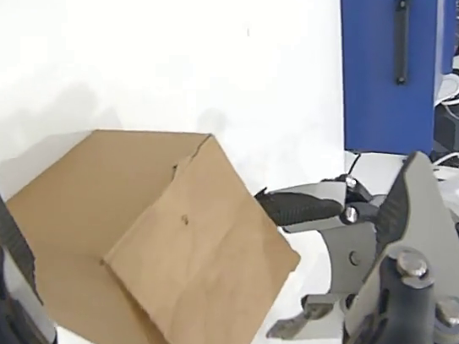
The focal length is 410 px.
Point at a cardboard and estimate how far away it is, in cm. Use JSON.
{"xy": [159, 259], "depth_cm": 15.4}
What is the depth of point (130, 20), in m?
0.255
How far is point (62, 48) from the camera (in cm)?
21.5
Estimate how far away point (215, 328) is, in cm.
16.6
